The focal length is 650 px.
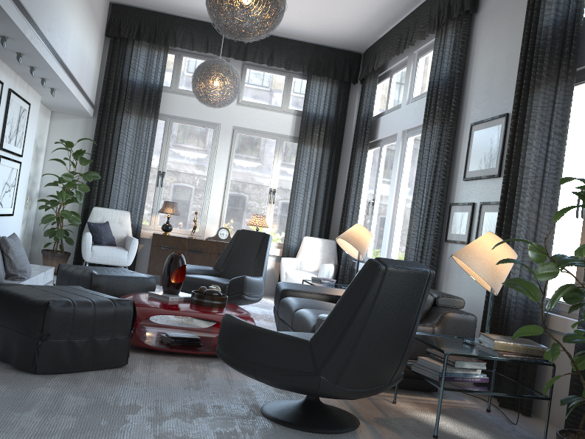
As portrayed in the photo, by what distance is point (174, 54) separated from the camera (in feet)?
27.0

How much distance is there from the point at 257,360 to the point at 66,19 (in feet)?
12.9

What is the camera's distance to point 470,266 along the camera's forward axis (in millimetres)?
3399

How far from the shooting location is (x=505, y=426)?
3.46 m

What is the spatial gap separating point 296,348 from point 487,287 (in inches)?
54.2

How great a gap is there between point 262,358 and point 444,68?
12.3ft

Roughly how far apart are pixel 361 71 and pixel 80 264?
4.23 meters

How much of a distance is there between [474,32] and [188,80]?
13.2ft

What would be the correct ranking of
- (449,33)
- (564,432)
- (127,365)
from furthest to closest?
(449,33)
(127,365)
(564,432)

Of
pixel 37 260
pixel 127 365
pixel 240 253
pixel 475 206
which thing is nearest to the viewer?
pixel 127 365

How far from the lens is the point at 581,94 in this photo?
12.9 feet

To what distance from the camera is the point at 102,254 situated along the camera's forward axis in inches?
287

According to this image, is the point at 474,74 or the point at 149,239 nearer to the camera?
the point at 474,74

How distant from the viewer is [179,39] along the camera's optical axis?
803 cm

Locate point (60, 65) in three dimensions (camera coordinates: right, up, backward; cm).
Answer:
(-195, 130, -554)

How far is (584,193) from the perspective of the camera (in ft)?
8.34

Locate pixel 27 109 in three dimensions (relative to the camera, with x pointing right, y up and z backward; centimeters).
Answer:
(-251, 104, -626)

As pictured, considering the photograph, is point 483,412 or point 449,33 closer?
point 483,412

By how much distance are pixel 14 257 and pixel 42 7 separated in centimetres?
203

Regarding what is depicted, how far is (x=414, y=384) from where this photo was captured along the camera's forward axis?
4021mm

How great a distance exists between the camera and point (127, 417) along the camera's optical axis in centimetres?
278

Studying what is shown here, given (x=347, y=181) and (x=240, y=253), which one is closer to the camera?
(x=240, y=253)

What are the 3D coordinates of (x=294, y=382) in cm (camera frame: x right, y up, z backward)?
(1, -69, -276)
